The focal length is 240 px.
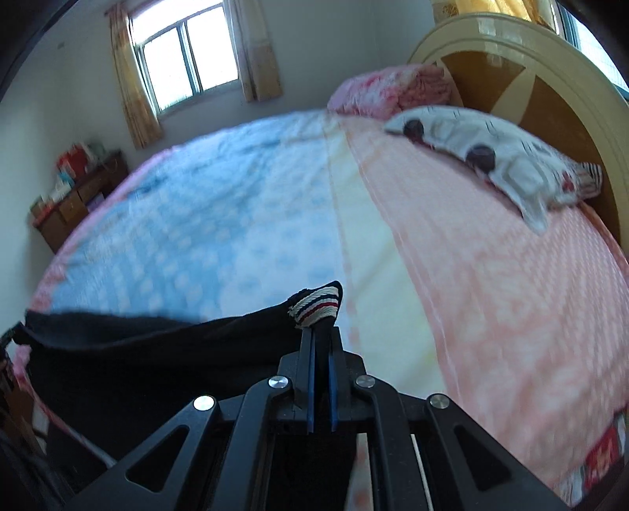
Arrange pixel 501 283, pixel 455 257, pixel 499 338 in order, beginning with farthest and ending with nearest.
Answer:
pixel 455 257, pixel 501 283, pixel 499 338

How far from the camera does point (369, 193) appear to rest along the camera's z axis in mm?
424

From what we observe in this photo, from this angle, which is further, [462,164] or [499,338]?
[462,164]

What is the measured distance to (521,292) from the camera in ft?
0.60

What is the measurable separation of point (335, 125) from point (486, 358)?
90.7cm

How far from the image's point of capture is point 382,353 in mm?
179

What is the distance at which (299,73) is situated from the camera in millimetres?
1588

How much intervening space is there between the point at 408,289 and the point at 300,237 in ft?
0.60

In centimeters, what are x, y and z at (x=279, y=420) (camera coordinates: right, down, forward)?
(-1.1, 4.6, 6.3)

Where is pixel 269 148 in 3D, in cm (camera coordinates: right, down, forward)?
(-15.6, -40.5, 72.3)

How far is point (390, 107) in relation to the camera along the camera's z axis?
0.76 meters

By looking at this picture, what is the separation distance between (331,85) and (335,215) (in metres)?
2.03

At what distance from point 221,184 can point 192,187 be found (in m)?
0.12

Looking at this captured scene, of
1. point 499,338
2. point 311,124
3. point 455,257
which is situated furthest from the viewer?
point 311,124

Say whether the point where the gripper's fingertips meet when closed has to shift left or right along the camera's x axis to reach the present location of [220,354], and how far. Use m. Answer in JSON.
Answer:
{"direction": "left", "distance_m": 0.075}

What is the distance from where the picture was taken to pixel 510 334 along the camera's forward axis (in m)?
0.15

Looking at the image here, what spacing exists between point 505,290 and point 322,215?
0.29 m

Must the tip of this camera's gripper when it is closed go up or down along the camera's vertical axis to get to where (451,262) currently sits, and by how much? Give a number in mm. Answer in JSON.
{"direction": "up", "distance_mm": 46}

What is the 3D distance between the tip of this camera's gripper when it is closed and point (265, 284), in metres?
0.17

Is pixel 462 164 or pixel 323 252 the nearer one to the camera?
pixel 323 252

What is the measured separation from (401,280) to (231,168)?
637 millimetres

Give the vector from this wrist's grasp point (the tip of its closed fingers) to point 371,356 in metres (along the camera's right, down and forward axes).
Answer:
(0.042, 0.031, 0.050)

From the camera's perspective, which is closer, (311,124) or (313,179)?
(313,179)

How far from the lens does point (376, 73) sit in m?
0.83

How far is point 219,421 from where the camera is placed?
0.06 m

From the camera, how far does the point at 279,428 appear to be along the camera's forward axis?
6.4cm

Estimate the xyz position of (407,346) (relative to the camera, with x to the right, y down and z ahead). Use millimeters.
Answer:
(72, 60, 177)
